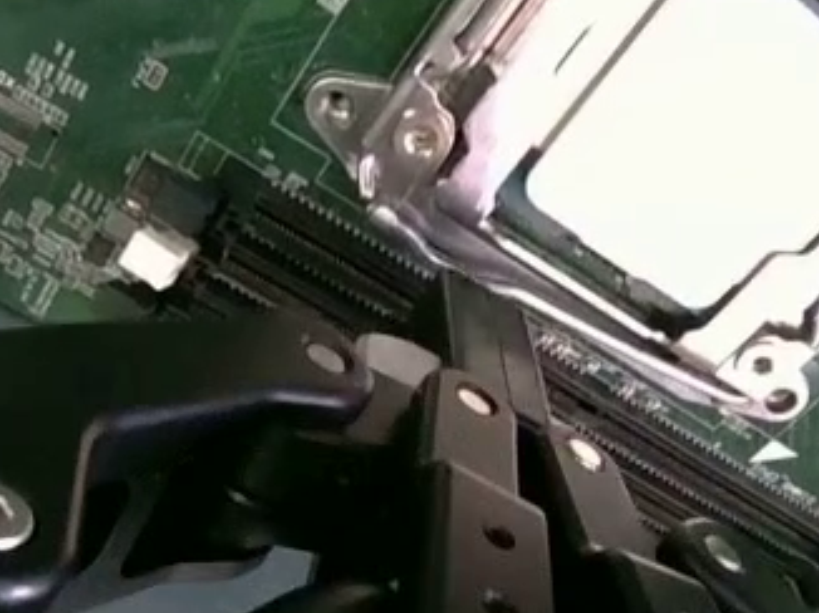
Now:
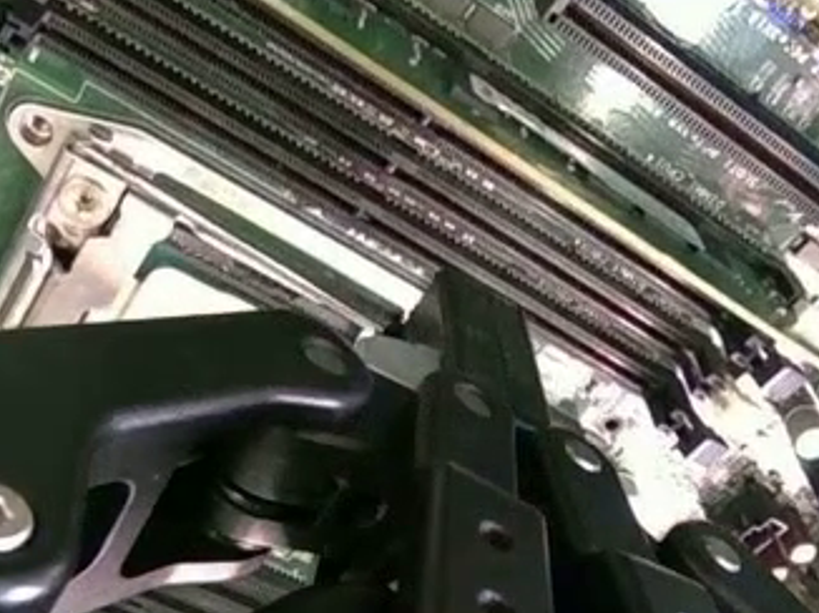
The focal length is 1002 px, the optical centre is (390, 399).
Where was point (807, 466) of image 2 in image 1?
out of view
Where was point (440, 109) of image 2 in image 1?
out of view
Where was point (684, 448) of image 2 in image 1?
out of view
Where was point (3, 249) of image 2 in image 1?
out of view
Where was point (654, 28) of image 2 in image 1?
out of view
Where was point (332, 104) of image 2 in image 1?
out of view
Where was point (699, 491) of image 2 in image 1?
out of view
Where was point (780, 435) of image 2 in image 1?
out of view
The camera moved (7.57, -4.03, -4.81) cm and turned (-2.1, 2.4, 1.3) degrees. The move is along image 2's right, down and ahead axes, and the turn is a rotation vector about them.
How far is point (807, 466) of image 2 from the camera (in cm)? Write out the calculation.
In image 1: out of view, so can't triangulate
Depth by eye: about 21.6 cm
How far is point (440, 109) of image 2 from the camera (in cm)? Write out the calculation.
In image 1: out of view, so can't triangulate
Depth by eye: about 13.5 cm
